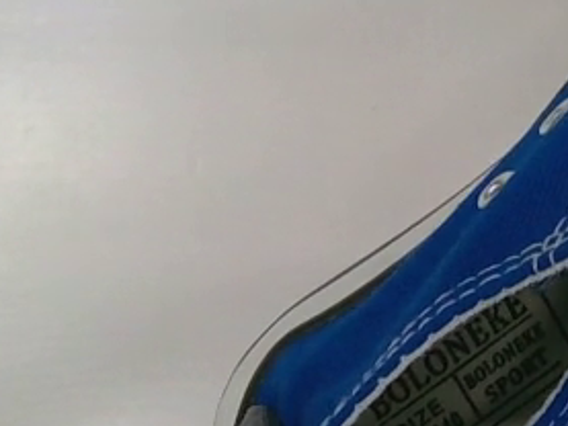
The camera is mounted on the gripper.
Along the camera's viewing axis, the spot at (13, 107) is 32.1 cm out.
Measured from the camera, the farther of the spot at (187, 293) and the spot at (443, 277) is the spot at (187, 293).
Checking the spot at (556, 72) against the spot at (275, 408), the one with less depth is the spot at (275, 408).
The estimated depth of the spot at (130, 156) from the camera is 32.8 cm.
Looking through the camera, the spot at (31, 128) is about 32.2 cm away.
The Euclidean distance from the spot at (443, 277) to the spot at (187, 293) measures 22.0 cm.
